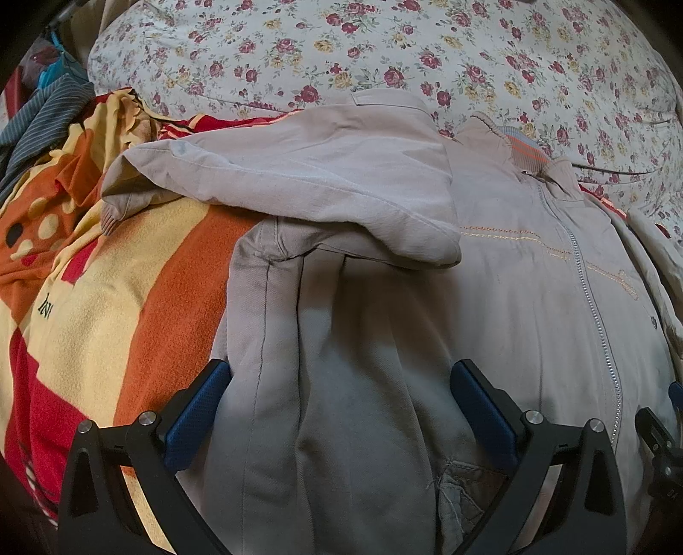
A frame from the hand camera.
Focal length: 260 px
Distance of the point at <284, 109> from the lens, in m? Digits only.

0.295

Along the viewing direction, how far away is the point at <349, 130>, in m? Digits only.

0.177

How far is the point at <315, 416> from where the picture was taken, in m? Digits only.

0.081

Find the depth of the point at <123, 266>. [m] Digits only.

0.133

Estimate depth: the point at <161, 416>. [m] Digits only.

0.062

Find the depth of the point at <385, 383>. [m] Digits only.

0.097

